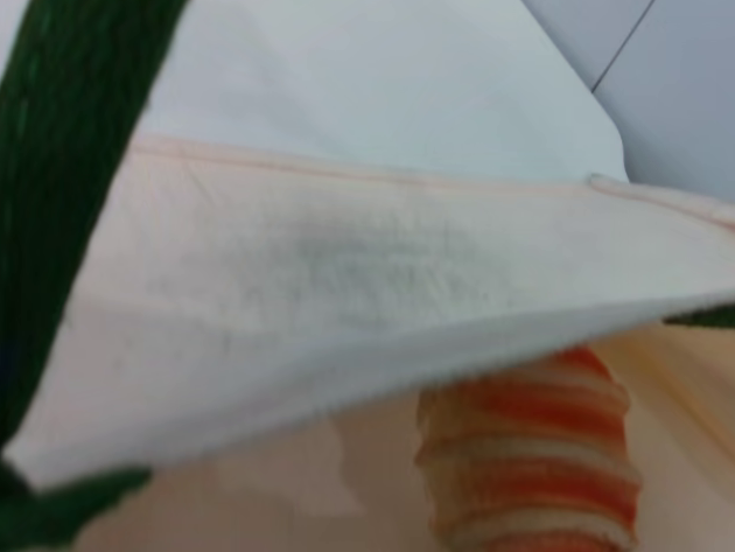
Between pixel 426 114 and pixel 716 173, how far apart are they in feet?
0.587

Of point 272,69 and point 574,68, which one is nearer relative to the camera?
point 272,69

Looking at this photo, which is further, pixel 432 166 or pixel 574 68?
pixel 574 68

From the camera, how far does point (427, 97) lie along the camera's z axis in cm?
43.0

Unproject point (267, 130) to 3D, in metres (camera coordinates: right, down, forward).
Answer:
(-0.052, -0.076, 0.369)

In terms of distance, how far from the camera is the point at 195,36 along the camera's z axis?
0.398m

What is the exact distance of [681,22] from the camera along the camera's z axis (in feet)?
1.430

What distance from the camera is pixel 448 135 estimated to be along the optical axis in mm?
413

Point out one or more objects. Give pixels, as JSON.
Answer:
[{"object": "bread", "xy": [531, 462]}, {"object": "green handle", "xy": [64, 147]}]

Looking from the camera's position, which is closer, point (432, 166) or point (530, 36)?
point (432, 166)

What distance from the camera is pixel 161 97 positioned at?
0.360 m

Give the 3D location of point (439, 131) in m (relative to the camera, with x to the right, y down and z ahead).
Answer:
(0.042, -0.085, 0.413)

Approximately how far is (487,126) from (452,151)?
4.0 cm

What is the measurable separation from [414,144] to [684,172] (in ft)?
0.589

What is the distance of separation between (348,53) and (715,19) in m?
0.217

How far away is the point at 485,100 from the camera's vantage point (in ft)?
1.466

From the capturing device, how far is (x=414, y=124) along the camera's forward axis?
410mm

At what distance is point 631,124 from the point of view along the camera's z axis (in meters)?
0.479
